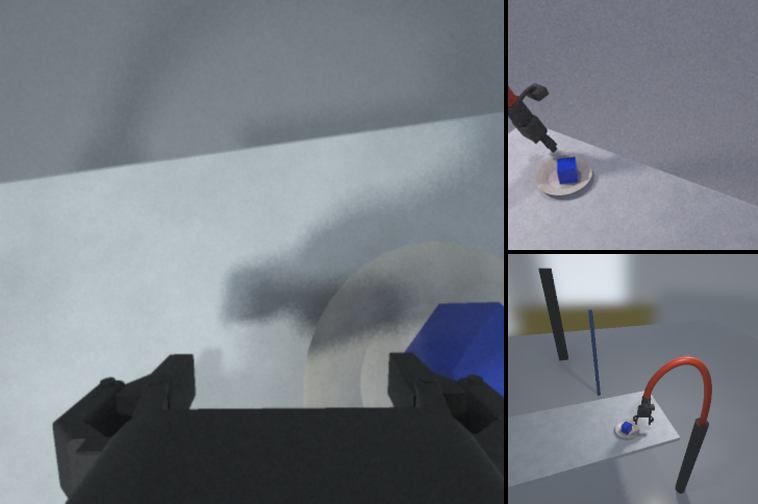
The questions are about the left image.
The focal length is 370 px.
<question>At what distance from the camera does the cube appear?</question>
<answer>approximately 162 mm</answer>
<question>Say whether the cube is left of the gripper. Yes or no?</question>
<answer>no</answer>
